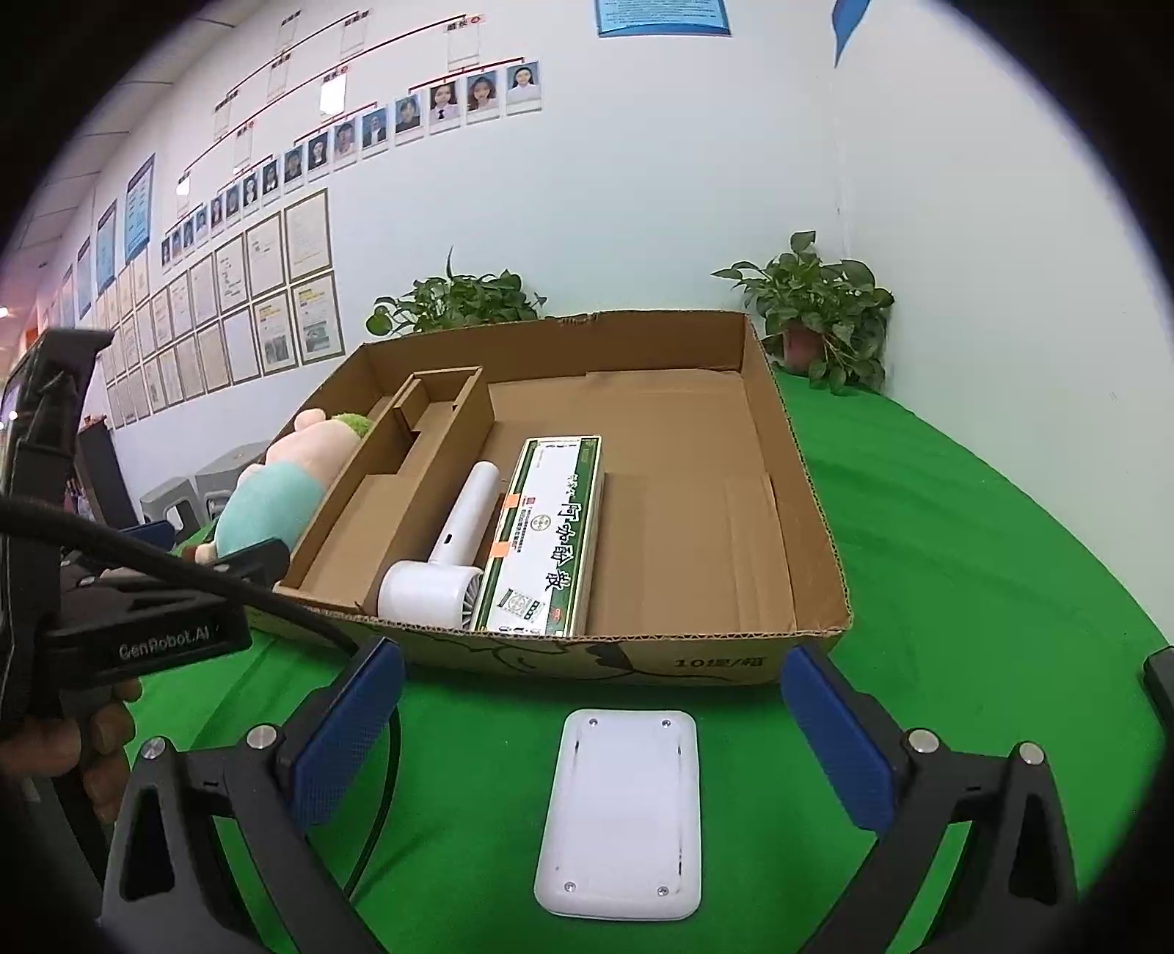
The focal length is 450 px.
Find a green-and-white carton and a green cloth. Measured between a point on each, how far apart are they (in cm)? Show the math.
Green-and-white carton: at (549, 536), depth ~ 27.2 cm
Green cloth: at (954, 558), depth ~ 29.8 cm
Difference across the image ~ 34.5 cm
Depth difference = 29.8 - 27.2 = 2.6 cm
Distance = sqrt(difference across the image**2 + depth difference**2) = sqrt(34.5**2 + 2.6**2) = 34.6 cm
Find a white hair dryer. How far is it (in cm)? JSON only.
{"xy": [447, 558], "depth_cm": 27.1}
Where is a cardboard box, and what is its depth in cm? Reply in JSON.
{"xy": [763, 478], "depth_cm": 33.3}
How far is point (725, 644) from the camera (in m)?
0.18
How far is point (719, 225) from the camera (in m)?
1.03
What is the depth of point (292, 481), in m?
0.28
